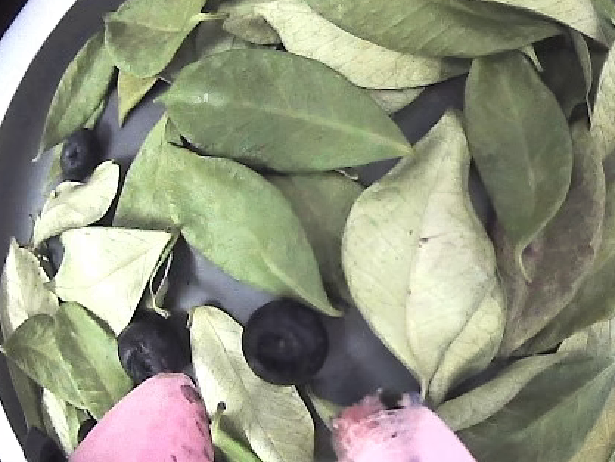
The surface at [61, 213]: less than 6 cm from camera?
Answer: No
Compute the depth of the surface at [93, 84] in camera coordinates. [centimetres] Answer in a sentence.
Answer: The surface at [93, 84] lies at roughly 12.6 cm from the camera.
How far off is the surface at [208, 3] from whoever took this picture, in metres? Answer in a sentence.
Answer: Seen from the camera, the surface at [208, 3] lies at a depth of 0.124 m.
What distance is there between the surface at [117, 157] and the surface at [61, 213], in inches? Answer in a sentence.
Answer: The real-world distance between the surface at [117, 157] and the surface at [61, 213] is approximately 0.8 in.
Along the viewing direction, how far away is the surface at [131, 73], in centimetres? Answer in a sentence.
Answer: The depth of the surface at [131, 73] is 12.5 cm.
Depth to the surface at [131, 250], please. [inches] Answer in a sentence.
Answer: The depth of the surface at [131, 250] is 4.8 in.
